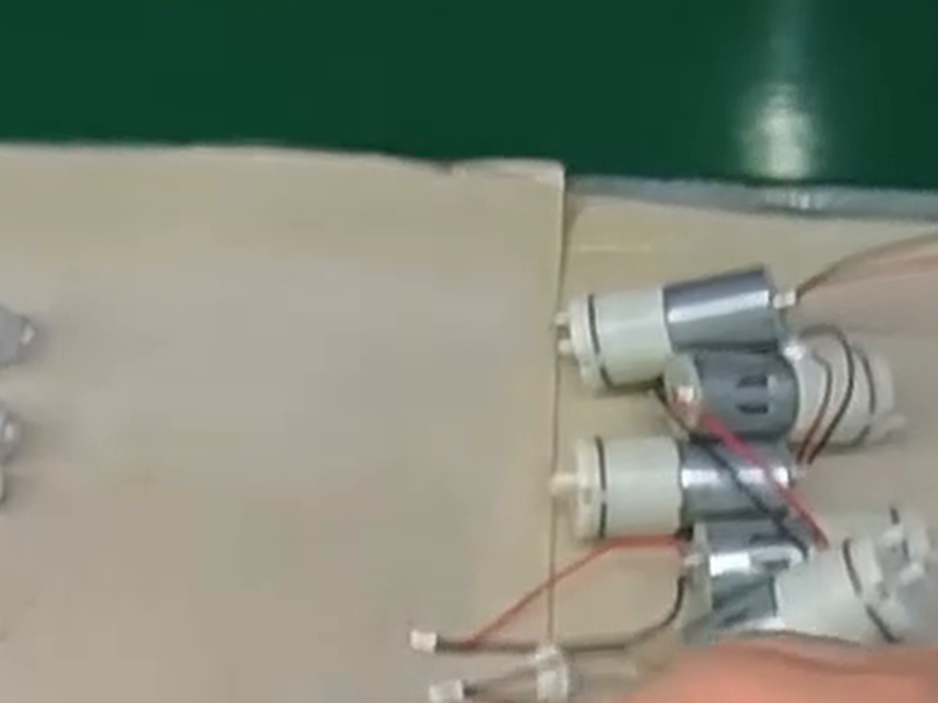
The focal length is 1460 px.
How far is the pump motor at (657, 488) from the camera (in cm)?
39.3
